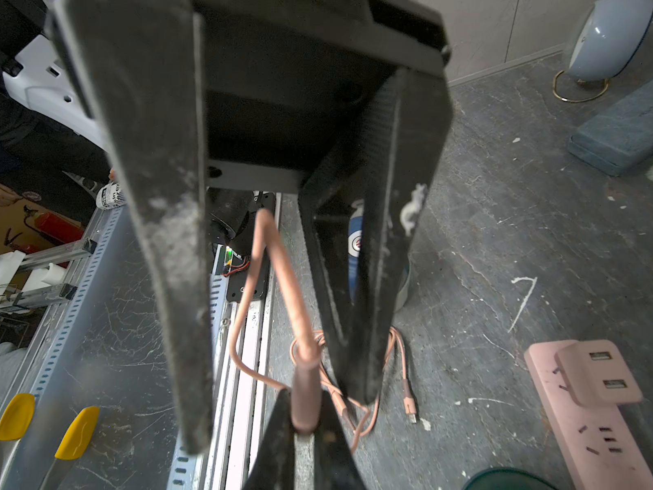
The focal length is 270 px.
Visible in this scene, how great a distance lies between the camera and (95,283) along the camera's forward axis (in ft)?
1.850

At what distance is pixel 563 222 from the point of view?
343 mm

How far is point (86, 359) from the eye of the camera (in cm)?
47.4

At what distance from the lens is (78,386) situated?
451mm

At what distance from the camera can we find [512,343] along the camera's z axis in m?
0.303

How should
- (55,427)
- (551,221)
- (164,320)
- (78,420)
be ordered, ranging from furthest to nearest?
(55,427)
(78,420)
(551,221)
(164,320)

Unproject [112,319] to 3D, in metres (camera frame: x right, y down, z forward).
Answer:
(-0.411, 0.132, 0.499)

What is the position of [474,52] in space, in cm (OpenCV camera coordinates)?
(27.5, -33.6, 53.3)

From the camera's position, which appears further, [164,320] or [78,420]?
[78,420]

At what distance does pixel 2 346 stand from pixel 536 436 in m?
1.028

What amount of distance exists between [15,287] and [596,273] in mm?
1074

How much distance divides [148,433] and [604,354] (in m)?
0.518

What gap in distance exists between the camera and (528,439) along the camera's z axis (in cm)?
26.6

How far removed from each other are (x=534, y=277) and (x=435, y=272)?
0.102m

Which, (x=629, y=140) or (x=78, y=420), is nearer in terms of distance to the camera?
(x=629, y=140)

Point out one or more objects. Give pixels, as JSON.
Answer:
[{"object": "pink cable", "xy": [287, 280]}]

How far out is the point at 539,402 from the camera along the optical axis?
27.5 cm

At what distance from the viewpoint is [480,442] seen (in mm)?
274
